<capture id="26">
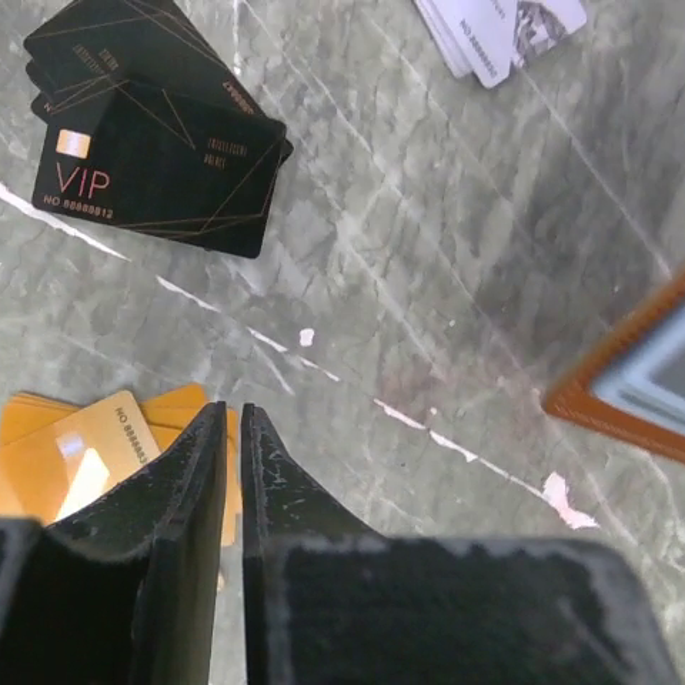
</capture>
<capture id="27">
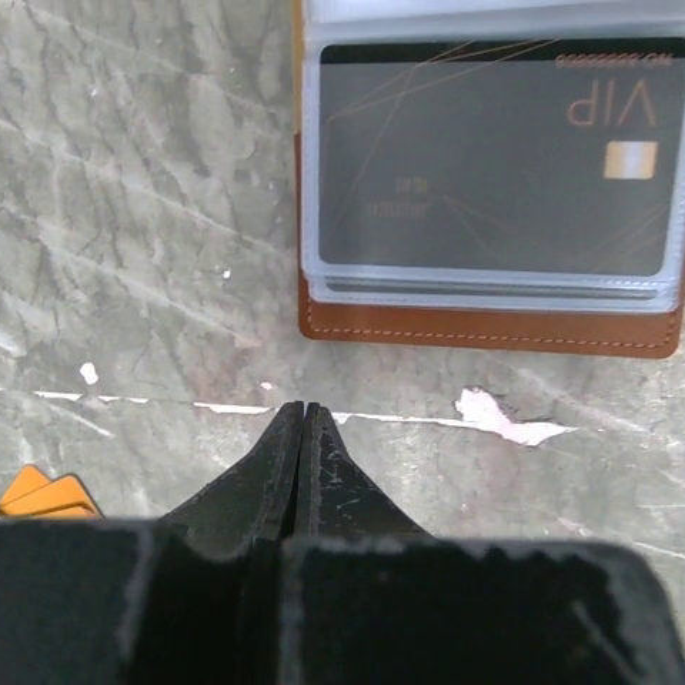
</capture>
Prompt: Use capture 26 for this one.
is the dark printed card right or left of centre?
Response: Left

